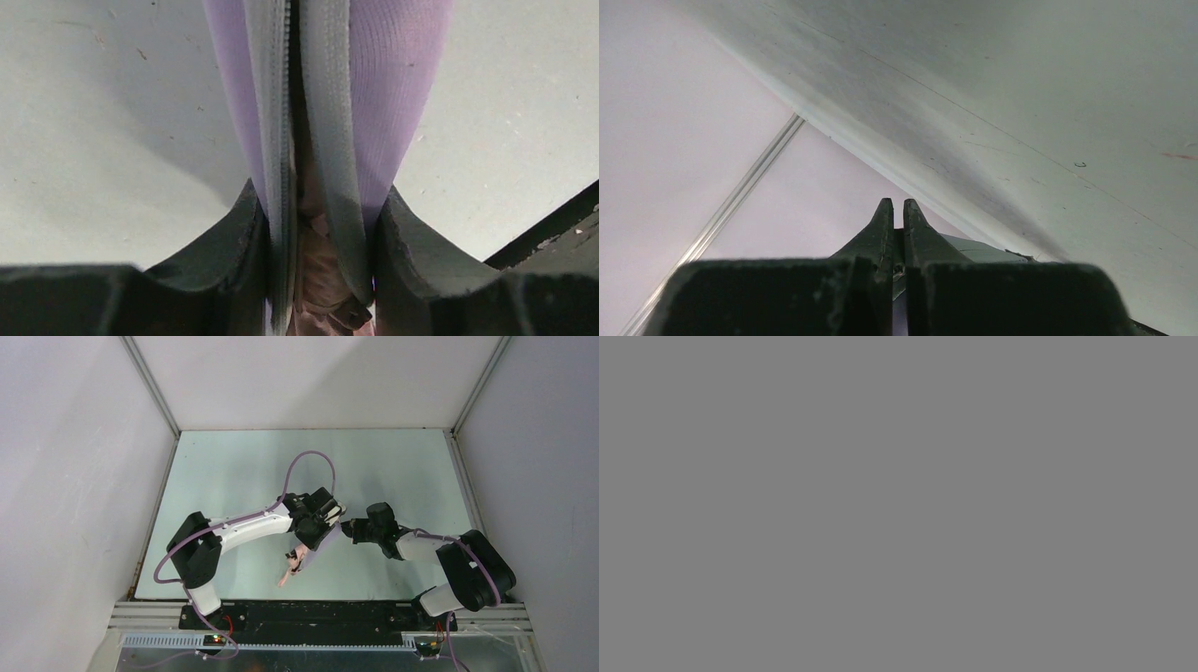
Question: Does the lilac case near (409, 12) appear on the left or right relative to the tool tip?
Answer: right

